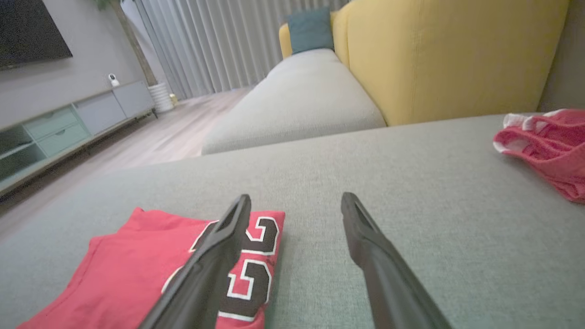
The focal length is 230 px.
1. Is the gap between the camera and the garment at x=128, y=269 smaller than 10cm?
no
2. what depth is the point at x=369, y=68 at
Roughly 81.0cm.
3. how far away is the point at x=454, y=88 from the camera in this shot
It's about 47.2cm away.
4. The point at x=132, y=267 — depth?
20.0cm from the camera.
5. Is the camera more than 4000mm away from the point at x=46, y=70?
no
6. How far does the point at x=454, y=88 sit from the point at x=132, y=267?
I get 62.7cm.
